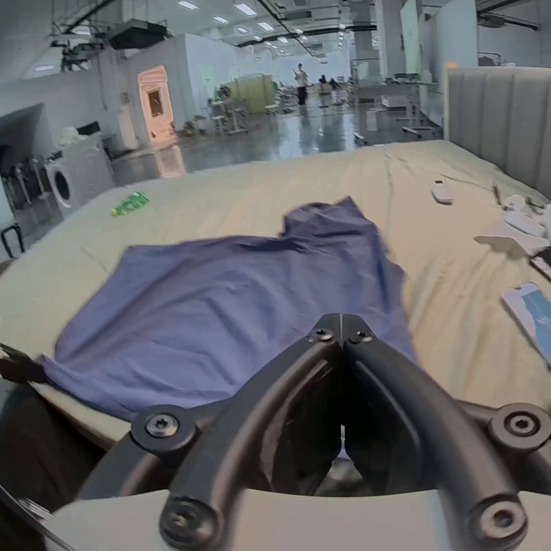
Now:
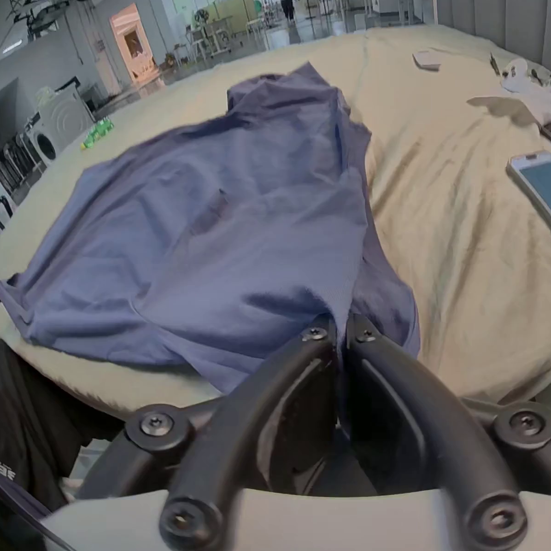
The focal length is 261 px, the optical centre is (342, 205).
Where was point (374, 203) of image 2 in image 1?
[412, 331]
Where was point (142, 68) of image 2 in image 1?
[160, 130]
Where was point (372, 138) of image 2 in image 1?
[406, 276]
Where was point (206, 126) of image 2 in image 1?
[263, 244]
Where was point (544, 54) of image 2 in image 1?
[539, 176]
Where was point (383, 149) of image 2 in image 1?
[414, 286]
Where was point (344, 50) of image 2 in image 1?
[370, 171]
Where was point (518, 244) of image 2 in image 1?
[504, 354]
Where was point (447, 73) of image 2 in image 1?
[459, 207]
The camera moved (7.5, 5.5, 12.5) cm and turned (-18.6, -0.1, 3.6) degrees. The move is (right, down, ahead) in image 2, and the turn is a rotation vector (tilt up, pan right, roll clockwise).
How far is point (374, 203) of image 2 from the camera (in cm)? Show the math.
In image 1: (412, 331)
Lens distortion: too large to triangulate
Depth ≈ 24.5 cm
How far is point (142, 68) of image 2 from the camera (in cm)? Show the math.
In image 1: (160, 130)
Lens distortion: too large to triangulate
Depth ≈ 514.3 cm
